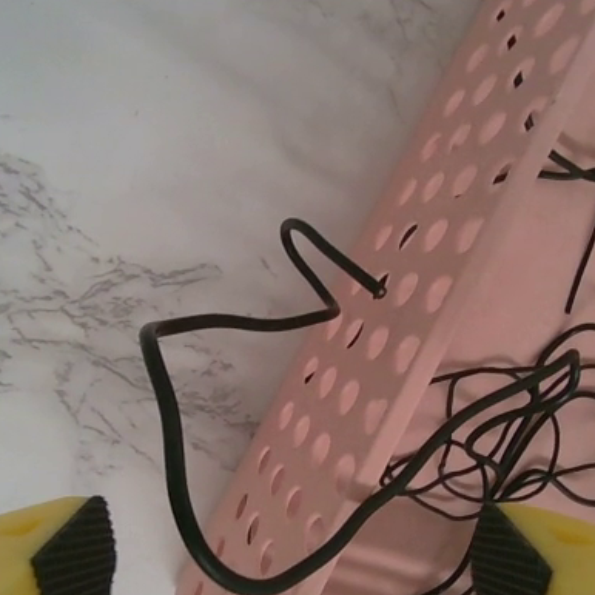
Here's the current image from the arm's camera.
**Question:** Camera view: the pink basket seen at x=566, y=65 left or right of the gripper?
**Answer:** right

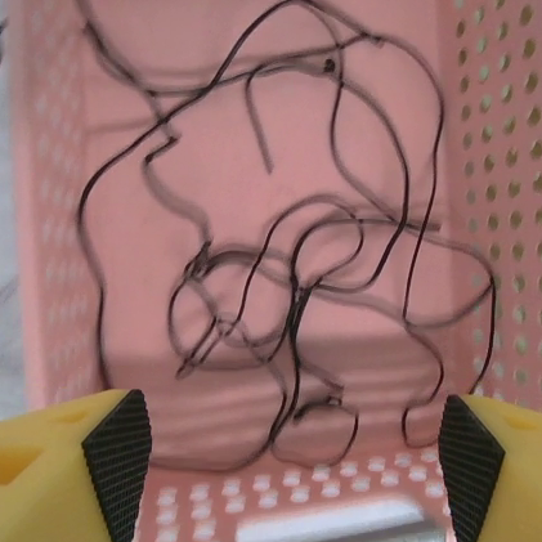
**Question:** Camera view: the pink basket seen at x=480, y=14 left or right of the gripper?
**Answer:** right

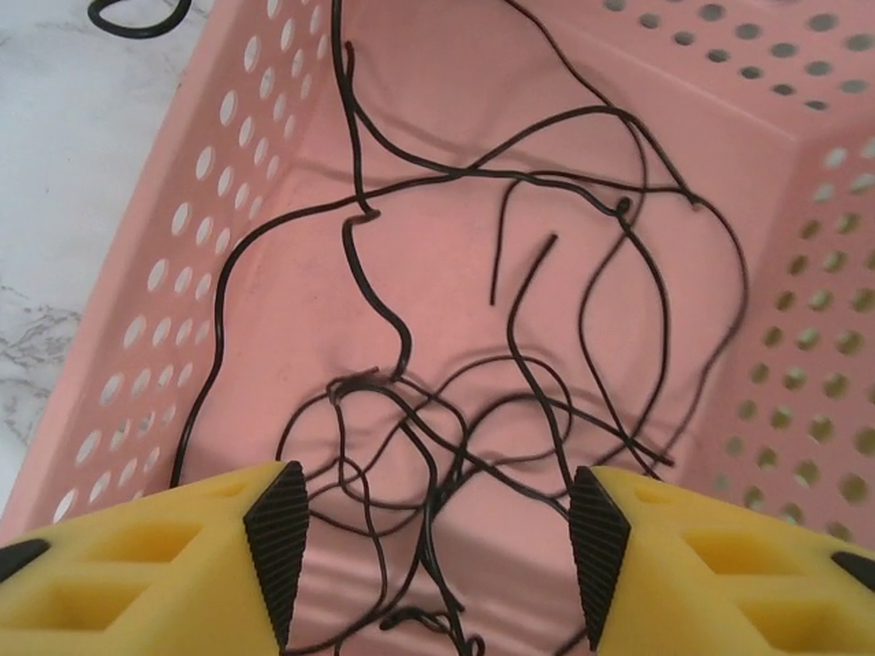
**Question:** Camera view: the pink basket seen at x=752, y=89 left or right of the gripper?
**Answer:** right

